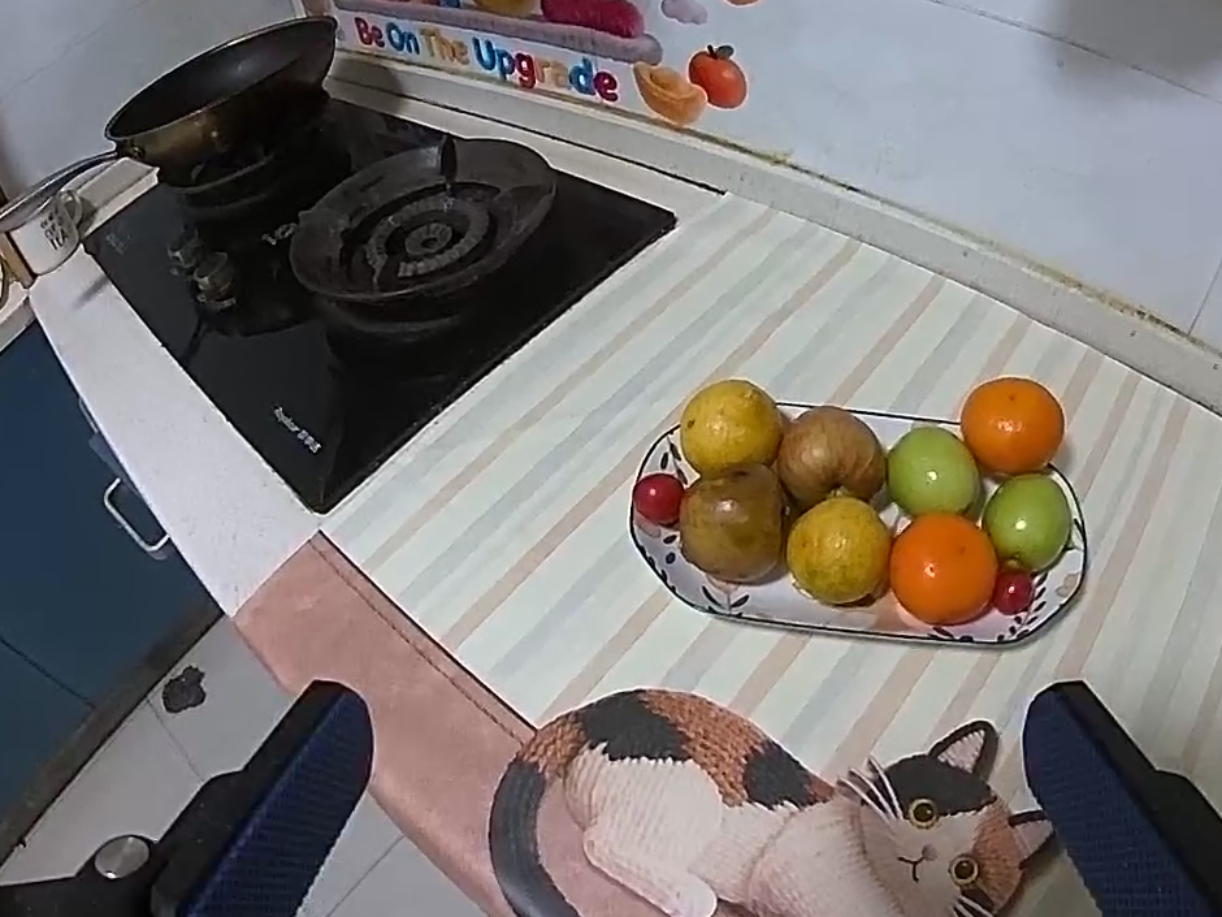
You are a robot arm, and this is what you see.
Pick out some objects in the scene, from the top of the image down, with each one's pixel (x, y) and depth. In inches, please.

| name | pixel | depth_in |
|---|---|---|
| small red fruit | [714, 69] | 25.6 |
| black frying pan | [251, 89] | 27.1 |
| black gas stove | [203, 259] | 26.5 |
| yellow fruit | [731, 424] | 18.1 |
| orange fruit | [1012, 425] | 17.5 |
| brown fruit | [824, 451] | 17.6 |
| green fruit | [930, 470] | 17.7 |
| small red fruit | [658, 498] | 18.1 |
| green fruit | [1027, 519] | 16.7 |
| brown fruit | [731, 523] | 16.7 |
| yellow fruit | [839, 550] | 16.4 |
| orange fruit | [943, 567] | 16.2 |
| small red fruit | [1013, 589] | 16.7 |

